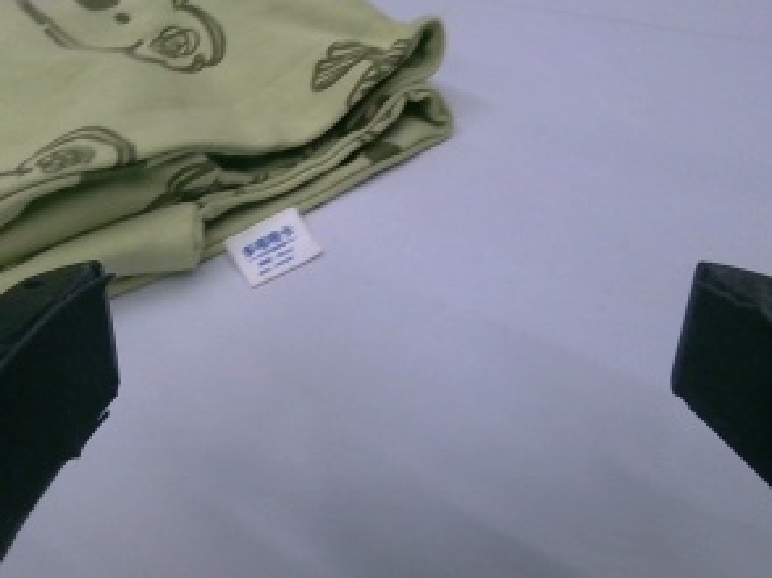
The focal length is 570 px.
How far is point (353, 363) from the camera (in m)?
0.15
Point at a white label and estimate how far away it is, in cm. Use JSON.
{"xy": [271, 248], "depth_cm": 18.4}
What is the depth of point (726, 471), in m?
0.13
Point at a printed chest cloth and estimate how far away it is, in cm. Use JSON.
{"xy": [85, 124], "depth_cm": 15.9}
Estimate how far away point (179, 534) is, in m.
0.13
